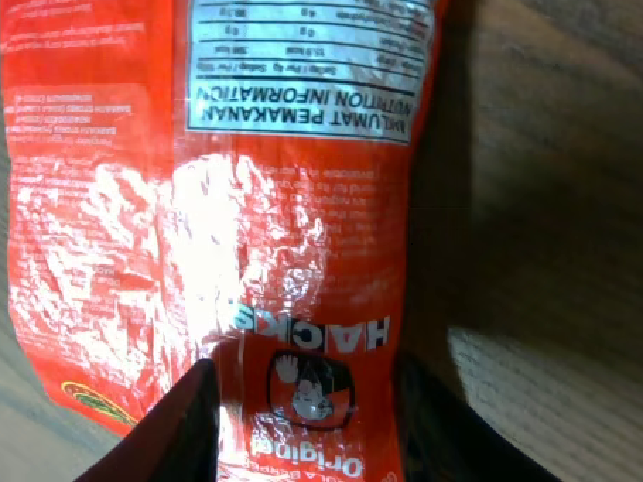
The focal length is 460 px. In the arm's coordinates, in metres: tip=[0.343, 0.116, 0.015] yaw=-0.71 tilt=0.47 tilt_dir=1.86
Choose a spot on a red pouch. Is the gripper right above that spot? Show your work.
Red pouch: at (218, 92)
Going straight down, the gripper lands at: (293, 393)
Error right in the image ≈ -0.010 m
Error up in the image ≈ 0.059 m
Image right, in the arm's axes = (cos(yaw), sin(yaw)) = (cos(-0.71), sin(-0.71)) = (0.758, -0.652)
Image up, in the arm's axes = (-sin(yaw), cos(yaw)) = (0.652, 0.758)
Move = error right * image right + error up * image up = -0.010 * (0.758, -0.652) + 0.059 * (0.652, 0.758) = (0.031, 0.051) m
Target = tip + move = (0.343, 0.116) + (0.031, 0.051) = (0.374, 0.167) m
Length of the move = sqrt(0.031^2 + 0.051^2) = 0.060 m
Lined up (within 0.02 m)? 0.060 >= 0.02, so no
